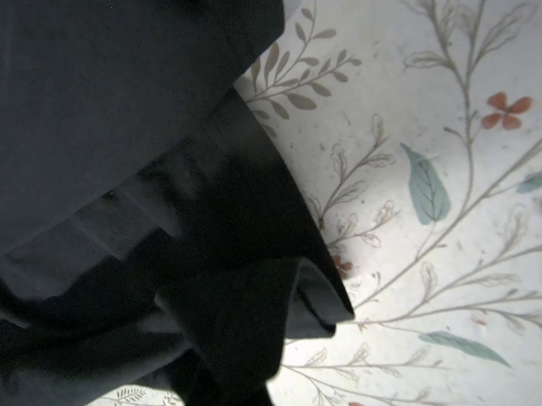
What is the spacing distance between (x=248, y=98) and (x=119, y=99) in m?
0.060

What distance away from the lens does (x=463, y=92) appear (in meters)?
0.110

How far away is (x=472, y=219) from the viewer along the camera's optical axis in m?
0.122

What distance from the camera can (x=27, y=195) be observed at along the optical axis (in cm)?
12.7

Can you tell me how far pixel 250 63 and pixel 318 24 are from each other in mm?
34

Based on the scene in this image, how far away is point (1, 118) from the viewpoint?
0.107 meters

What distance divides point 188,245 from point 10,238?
12.9cm

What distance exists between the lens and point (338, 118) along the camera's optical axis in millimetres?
121

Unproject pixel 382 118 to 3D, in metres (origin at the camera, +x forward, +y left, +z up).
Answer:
(0.118, -0.047, 0.035)

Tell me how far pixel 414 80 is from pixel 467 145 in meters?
0.032

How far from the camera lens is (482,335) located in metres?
0.134

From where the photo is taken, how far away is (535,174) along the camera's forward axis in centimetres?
11.3

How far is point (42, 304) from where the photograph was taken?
180 millimetres

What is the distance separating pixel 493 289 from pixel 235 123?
13.1 cm

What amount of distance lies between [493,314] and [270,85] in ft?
0.449

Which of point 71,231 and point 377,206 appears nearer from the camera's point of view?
point 377,206

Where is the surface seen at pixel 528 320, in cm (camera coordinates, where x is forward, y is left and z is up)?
(12.8, -10.5, -4.5)

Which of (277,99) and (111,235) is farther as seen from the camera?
(111,235)

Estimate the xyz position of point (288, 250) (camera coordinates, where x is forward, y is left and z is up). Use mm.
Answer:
(137, -8, -22)

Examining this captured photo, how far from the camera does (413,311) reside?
0.137 m

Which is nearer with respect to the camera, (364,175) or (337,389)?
(364,175)
